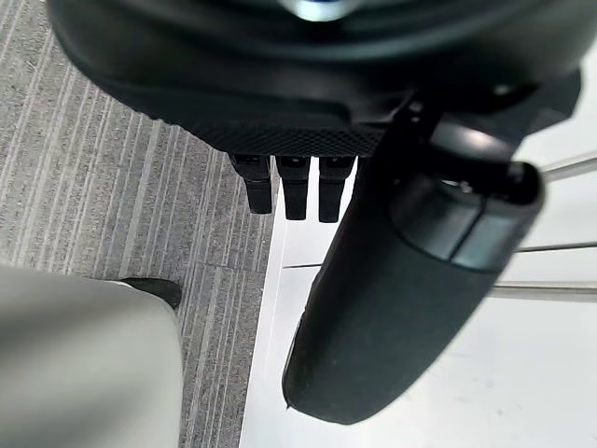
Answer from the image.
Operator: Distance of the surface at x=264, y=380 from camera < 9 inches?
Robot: nope
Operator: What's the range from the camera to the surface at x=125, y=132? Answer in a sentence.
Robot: Judging by eye, the surface at x=125, y=132 is 21.3 inches from the camera.
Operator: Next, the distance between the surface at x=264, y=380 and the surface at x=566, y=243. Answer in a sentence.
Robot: The Euclidean distance from the surface at x=264, y=380 to the surface at x=566, y=243 measures 20.1 inches.
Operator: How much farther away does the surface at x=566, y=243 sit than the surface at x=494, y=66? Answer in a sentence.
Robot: From the camera, the surface at x=566, y=243 is more distant than the surface at x=494, y=66 by 4.3 inches.
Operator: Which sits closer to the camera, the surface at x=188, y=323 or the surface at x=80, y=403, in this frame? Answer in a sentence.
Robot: Of the surface at x=188, y=323 and the surface at x=80, y=403, the shallower in depth is the surface at x=80, y=403.
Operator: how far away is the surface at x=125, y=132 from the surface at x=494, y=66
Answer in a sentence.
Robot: The surface at x=494, y=66 and the surface at x=125, y=132 are 25.9 inches apart.
